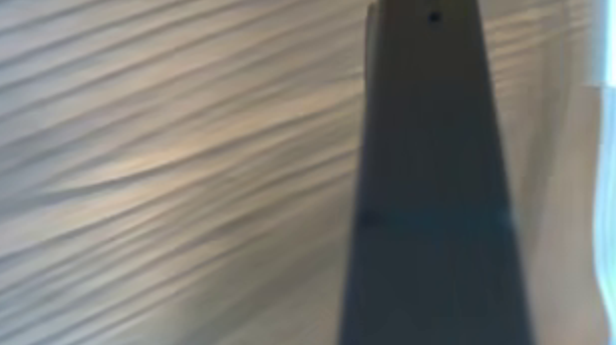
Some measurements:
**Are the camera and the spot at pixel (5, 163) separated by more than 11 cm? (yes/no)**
yes

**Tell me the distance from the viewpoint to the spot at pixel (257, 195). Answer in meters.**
0.266

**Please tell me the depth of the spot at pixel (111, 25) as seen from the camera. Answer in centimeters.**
21.3

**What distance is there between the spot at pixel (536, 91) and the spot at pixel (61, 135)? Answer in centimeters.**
32.9

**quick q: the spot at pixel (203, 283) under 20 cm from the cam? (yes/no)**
no

